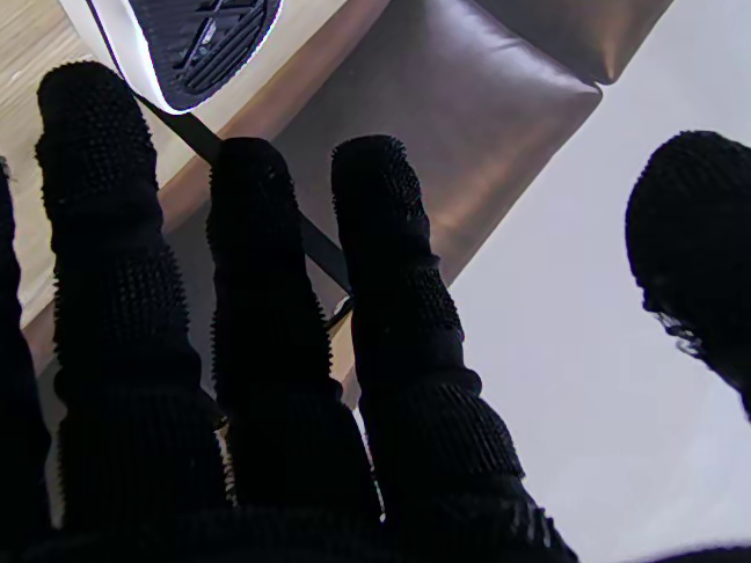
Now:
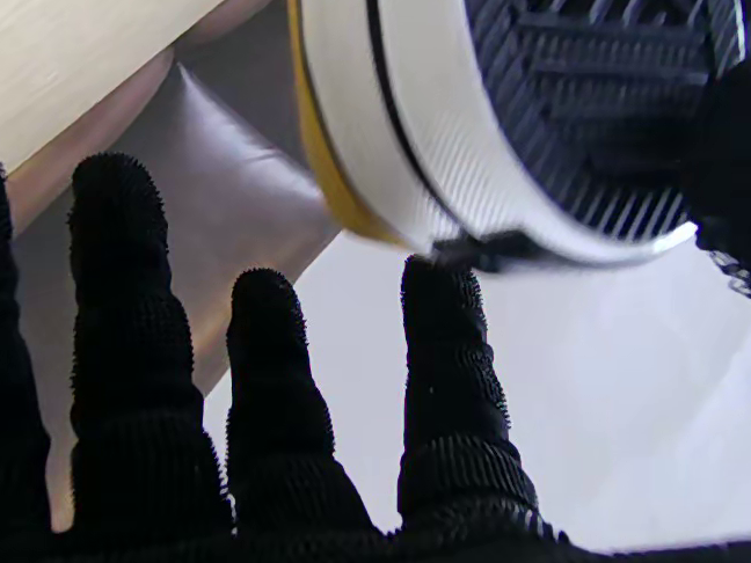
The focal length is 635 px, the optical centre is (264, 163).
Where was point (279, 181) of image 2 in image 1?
[524, 70]
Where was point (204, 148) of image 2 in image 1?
[448, 39]
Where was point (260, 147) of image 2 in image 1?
[501, 36]
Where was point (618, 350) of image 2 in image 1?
out of view
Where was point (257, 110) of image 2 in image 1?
out of view
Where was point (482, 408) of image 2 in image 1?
on the gripper
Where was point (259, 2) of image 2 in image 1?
out of view
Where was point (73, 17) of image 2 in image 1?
out of view
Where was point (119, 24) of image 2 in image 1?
out of view
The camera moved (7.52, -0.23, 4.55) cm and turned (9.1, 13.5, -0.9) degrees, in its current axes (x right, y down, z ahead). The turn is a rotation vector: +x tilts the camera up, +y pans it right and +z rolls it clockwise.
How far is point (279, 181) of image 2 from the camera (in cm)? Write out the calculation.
Match in image 1: (524, 70)
Lens distortion: small
Without the rotation = (524, 70) rotated by (-9.1, -13.5, 0.9) degrees = (361, 177)
Parallax in x = 361 − 279 = 82 px
Pixels from centre = 361 − 264 = 97 px
Depth = (focal length × move right − pixels from centre × move ahead) / parallax = (635 × 7.52 − 97 × 4.55) / 82 = (4775.2 − 441.35) / 82 = 4333.85 / 82 = 52.9 cm
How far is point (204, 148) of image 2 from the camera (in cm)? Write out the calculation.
Match in image 1: (448, 39)
Lens distortion: small
Without the rotation = (448, 39) rotated by (-9.1, -13.5, 0.9) degrees = (292, 146)
Parallax in x = 292 − 204 = 88 px
Pixels from centre = 292 − 264 = 28 px
Depth = (focal length × move right − pixels from centre × move ahead) / parallax = (635 × 7.52 − 28 × 4.55) / 88 = (4775.2 − 127.4) / 88 = 4647.8 / 88 = 52.8 cm
